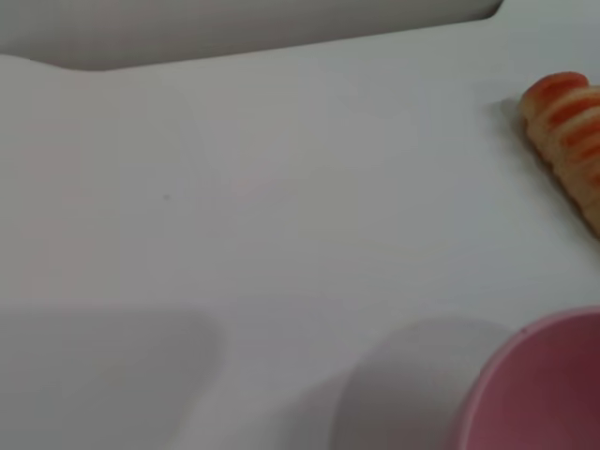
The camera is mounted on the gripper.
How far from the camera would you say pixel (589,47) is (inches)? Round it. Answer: Around 18in.
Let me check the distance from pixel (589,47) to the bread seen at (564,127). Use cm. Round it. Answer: Close to 17cm.
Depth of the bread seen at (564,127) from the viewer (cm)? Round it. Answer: Its depth is about 35cm.
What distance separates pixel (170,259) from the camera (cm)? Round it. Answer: I'd estimate 26cm.
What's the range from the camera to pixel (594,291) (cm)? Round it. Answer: The depth is 32cm.
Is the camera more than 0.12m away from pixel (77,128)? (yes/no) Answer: yes
